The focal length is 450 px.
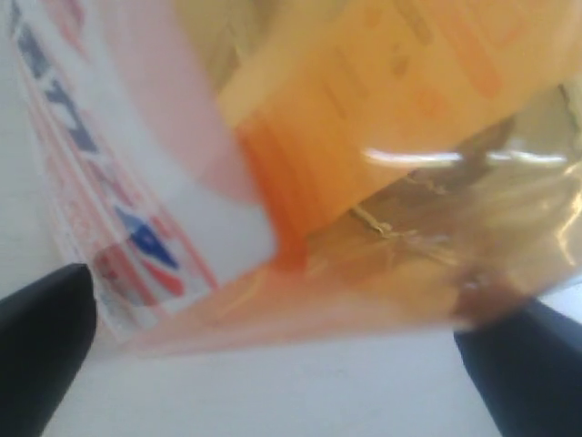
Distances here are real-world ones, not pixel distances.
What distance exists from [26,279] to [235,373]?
0.10 metres

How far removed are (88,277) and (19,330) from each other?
0.096ft

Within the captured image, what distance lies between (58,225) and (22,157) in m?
0.04

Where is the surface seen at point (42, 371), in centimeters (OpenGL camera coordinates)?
(-5.2, -3.7, -9.6)

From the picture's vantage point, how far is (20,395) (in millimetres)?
88

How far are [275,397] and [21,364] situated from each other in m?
0.15

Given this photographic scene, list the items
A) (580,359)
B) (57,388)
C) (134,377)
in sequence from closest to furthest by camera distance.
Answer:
(580,359)
(57,388)
(134,377)

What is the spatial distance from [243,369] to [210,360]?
16 mm

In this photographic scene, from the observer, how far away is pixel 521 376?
0.317ft

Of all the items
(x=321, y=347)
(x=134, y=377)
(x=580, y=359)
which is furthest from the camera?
(x=321, y=347)

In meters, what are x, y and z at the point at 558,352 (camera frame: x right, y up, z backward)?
(0.051, -0.029, -0.085)

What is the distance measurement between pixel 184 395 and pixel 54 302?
0.12 meters

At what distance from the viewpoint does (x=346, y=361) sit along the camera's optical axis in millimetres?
237

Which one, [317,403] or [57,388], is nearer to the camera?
[57,388]

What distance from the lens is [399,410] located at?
239 mm

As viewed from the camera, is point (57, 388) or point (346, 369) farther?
point (346, 369)

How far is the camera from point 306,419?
21.8 centimetres

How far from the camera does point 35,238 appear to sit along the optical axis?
0.646 ft

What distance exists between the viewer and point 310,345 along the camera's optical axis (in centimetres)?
23.2

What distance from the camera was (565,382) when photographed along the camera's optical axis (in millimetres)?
83

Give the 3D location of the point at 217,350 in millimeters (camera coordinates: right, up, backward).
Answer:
(-34, -72, -213)

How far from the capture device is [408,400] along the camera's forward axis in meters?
0.24

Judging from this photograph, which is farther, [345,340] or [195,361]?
[345,340]
